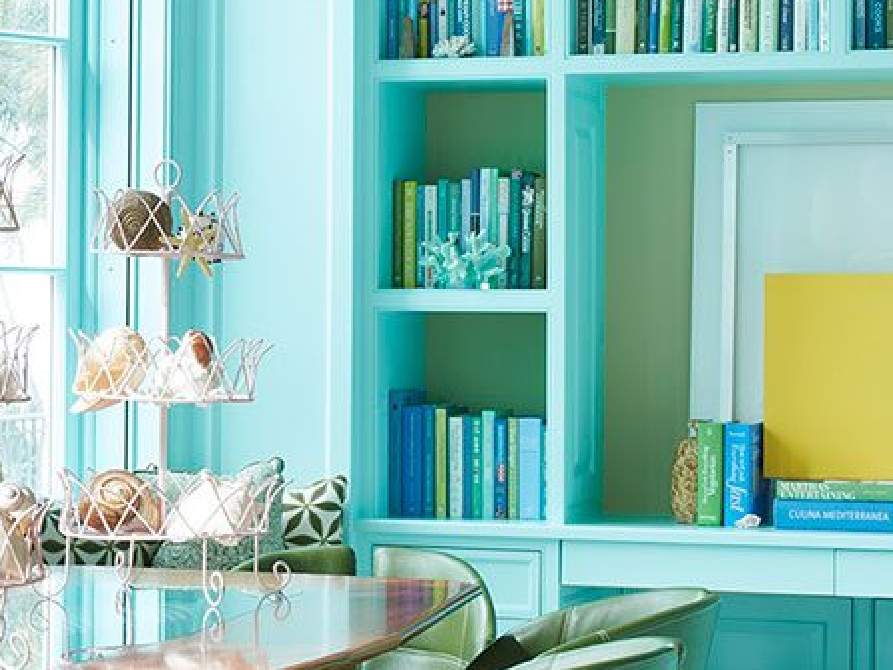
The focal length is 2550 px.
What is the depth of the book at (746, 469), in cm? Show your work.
Edges: (743, 422), (743, 529)
True size ≈ 26.4 cm
Apparent size = 529 - 422 = 107 px
Depth = focal length · true size / apparent size = 2550 · 26.4 / 107 = 629.2 cm
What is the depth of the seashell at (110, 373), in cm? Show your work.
Edges: (110, 327), (110, 407)
True size ≈ 13.6 cm
Apparent size = 407 - 327 = 80 px
Depth = focal length · true size / apparent size = 2550 · 13.6 / 80 = 433.5 cm
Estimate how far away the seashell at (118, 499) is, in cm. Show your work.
Edges: (70, 506), (165, 506)
True size ≈ 15.3 cm
Apparent size = 165 - 70 = 95 px
Depth = focal length · true size / apparent size = 2550 · 15.3 / 95 = 410.7 cm
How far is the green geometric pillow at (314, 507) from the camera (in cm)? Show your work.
Edges: (325, 475), (324, 548)
True size ≈ 17.8 cm
Apparent size = √((325 - 324)² + (548 - 475)²) = 73 px
Depth = focal length · true size / apparent size = 2550 · 17.8 / 73 = 621.8 cm
